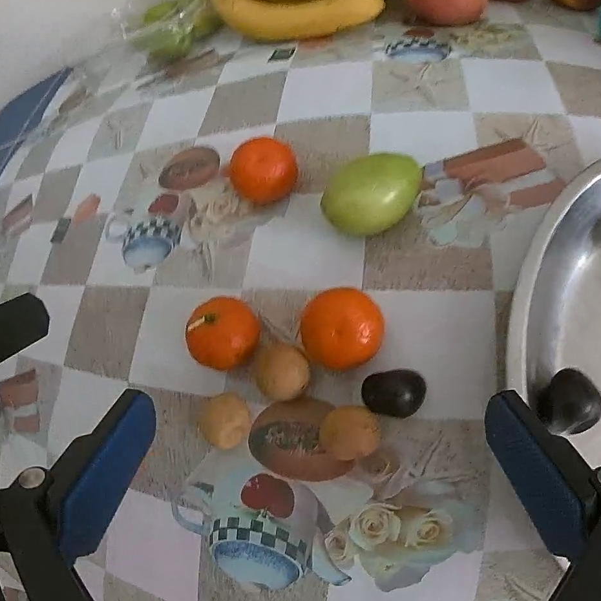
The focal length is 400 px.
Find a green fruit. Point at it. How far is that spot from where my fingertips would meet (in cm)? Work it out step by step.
Where the fingertips would meet: pixel (320, 390), depth ≈ 12.9 cm
Green fruit: pixel (371, 193), depth ≈ 18.4 cm
Ahead = object depth - fingertip depth = 18.4 - 12.9 = 5.5 cm
Right of the fingertips ≈ 2.4 cm
Down from the fingertips ≈ -7.8 cm
Straight-line distance = √(ahead² + right² + down²) = √(5.5² + 2.4² + (-7.8)²) = 9.8 cm
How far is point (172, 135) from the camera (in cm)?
29.5
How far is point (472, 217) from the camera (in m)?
0.200
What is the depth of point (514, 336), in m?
0.140
